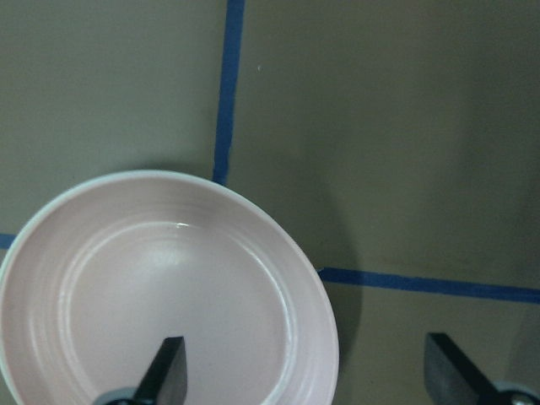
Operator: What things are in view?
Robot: A pale pink round dish, blue lines on a flat surface, and dark gripper fingers.
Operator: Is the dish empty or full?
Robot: The part of the dish in view looks empty.
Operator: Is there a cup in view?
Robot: No, there isn't.
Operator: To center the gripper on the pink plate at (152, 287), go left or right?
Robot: left
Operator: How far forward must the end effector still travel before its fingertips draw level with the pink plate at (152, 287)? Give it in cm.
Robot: about 8.8 cm
